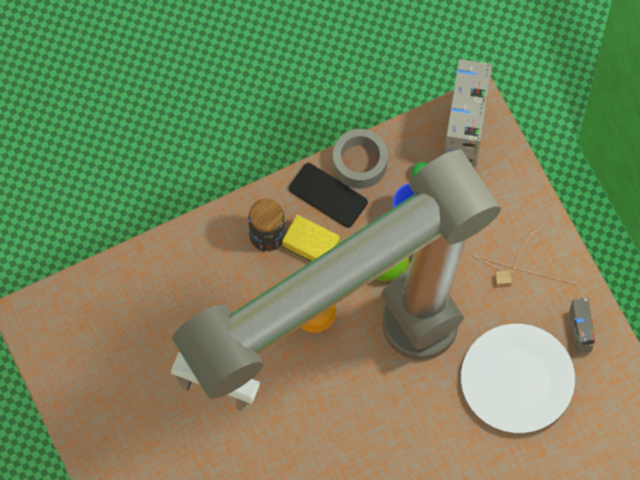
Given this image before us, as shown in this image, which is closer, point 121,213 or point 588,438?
point 588,438

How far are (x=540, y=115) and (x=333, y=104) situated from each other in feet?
1.51

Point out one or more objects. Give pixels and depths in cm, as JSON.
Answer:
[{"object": "box", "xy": [468, 109], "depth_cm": 536.3}]

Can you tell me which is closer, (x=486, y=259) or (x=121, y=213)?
(x=486, y=259)

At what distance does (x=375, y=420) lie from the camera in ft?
17.62

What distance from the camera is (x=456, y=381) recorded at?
17.704 ft

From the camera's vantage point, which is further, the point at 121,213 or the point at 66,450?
the point at 121,213

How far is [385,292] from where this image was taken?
17.433 ft

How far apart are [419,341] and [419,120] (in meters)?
0.51

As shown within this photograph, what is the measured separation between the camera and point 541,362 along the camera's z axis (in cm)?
540.5

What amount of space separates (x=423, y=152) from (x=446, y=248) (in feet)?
2.07

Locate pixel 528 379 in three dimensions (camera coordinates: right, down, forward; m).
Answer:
(0.393, 0.263, 5.394)

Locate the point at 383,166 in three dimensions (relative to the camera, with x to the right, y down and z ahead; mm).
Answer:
(122, -141, 5490)

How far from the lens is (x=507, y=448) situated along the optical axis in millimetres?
5352

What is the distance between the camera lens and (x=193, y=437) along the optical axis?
5.36 metres

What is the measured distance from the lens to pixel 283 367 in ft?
17.73

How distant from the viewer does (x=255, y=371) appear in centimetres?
483.4

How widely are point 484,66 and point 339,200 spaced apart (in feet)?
1.27
